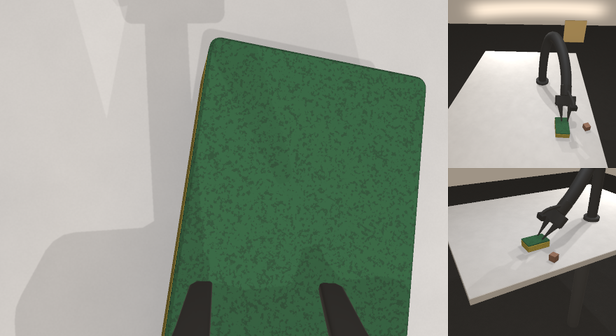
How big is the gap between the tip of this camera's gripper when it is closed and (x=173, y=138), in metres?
0.069

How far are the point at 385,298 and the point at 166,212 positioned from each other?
77 millimetres

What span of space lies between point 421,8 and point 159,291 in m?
0.157

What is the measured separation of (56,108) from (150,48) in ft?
0.135

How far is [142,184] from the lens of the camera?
0.141 m

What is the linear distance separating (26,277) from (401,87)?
13.8 centimetres

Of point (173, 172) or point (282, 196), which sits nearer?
point (282, 196)

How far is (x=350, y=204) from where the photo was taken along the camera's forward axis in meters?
0.115

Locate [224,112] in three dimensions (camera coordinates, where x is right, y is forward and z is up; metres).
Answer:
(0.000, 0.112, 0.016)

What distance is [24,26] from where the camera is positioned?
0.464 ft

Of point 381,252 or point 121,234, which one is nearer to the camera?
point 381,252

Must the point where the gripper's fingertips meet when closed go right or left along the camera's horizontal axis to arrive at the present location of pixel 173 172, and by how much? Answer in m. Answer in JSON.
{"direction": "left", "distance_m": 0.029}

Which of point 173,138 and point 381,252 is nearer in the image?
point 381,252

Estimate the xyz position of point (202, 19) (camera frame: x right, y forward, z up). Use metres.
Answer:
(-0.009, 0.151, 0.058)

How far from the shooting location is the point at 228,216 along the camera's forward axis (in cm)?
10.9

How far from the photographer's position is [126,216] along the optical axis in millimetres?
139

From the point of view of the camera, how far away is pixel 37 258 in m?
0.133

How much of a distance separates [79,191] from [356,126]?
96 millimetres

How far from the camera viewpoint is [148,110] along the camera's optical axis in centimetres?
14.4

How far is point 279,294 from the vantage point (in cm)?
10.9

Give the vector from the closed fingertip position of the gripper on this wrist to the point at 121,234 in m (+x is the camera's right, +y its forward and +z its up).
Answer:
(-0.047, 0.041, 0.006)

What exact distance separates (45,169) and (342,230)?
0.102m

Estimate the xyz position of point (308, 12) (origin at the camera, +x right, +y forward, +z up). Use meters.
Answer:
(0.034, 0.158, 0.063)

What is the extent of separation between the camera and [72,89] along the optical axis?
0.464 ft
